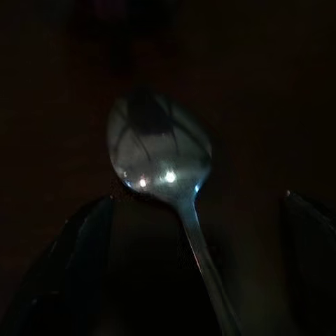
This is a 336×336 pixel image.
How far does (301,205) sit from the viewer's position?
91 millimetres

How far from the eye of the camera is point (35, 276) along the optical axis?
0.221 ft

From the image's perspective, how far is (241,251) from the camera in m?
0.10

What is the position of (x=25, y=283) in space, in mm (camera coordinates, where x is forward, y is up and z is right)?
(66, -26, -32)

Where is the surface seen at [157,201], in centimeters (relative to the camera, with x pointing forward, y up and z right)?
(11.0, -1.3, -0.4)

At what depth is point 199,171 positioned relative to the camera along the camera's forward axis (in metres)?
0.10

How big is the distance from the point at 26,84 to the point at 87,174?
57 mm

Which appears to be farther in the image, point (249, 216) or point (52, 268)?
point (249, 216)

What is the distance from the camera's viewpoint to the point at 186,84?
0.437ft

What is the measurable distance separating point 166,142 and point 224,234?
4.1 centimetres

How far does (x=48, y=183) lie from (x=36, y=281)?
59 mm

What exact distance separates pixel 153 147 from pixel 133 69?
0.05 metres

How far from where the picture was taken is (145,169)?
10.7cm

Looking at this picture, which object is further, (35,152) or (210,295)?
(35,152)

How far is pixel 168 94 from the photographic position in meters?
0.13

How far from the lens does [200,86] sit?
13.4 cm

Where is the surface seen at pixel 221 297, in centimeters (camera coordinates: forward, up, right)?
(8.8, -4.0, 1.6)

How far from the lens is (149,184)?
10.5 centimetres

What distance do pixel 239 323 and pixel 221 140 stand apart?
0.07 metres

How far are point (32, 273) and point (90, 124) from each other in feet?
0.24
